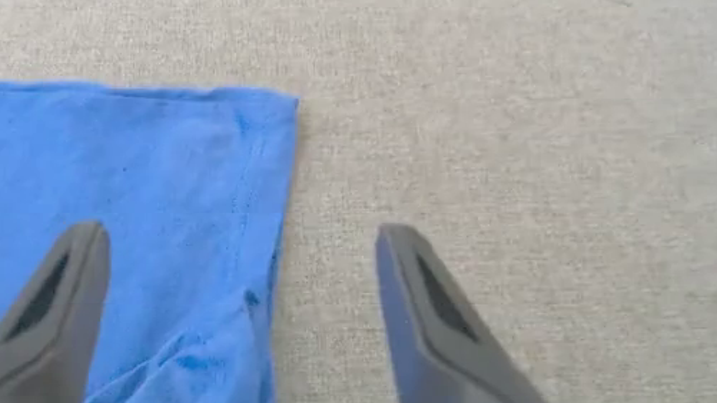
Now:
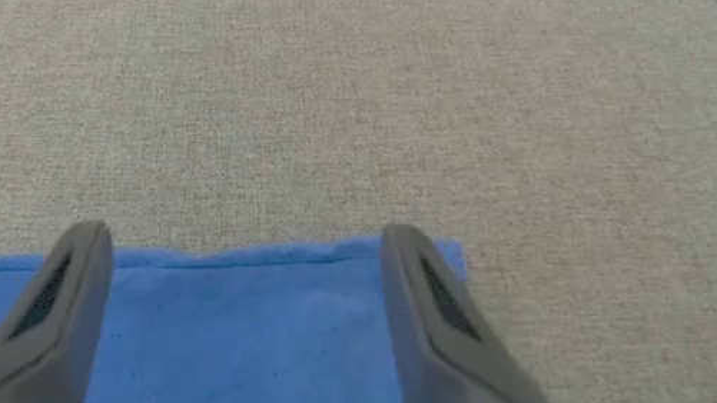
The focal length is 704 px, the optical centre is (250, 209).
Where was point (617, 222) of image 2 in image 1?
[487, 171]
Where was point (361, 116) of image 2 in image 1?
[289, 93]
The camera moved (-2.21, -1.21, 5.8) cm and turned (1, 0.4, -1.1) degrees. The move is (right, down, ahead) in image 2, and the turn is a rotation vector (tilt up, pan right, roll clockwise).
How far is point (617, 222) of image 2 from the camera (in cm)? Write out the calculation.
In image 1: (487, 171)
Lens distortion: small
Corrected for the turn = (487, 171) rotated by (-1, -0.4, 1.1) degrees = (482, 188)
Disparity in x = 482 - 617 = -135 px
Pixels from centre = 482 - 250 = 232 px
Depth = (focal length × move right - pixels from centre × move ahead) / disparity = (704 × (-2.21) - 232 × 5.8) / (-135) = (-1555.84 - 1345.6) / (-135) = -2901.44 / (-135) = 21.5 cm
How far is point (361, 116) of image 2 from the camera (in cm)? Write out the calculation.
In image 1: (289, 93)
Lens distortion: small
Corrected for the turn = (289, 93) rotated by (-1, -0.4, 1.1) degrees = (286, 106)
Disparity in x = 286 - 361 = -75 px
Pixels from centre = 286 - 250 = 36 px
Depth = (focal length × move right - pixels from centre × move ahead) / disparity = (704 × (-2.21) - 36 × 5.8) / (-75) = (-1555.84 - 208.8) / (-75) = -1764.64 / (-75) = 23.5 cm
